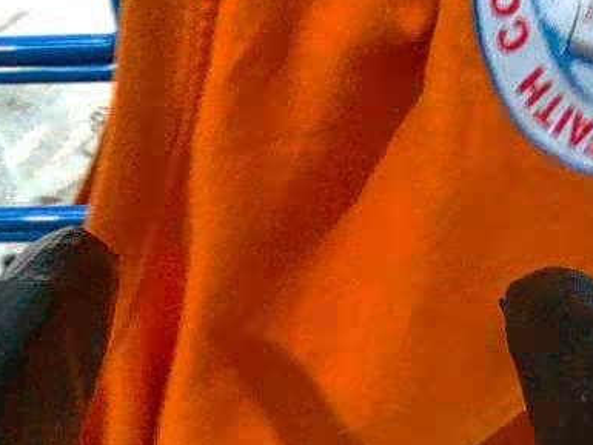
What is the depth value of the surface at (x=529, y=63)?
Approx. 0.135 meters

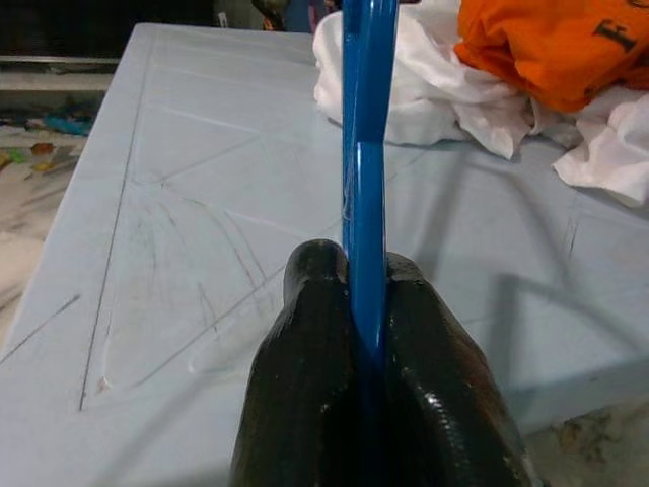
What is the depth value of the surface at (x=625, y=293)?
Approx. 0.202 meters

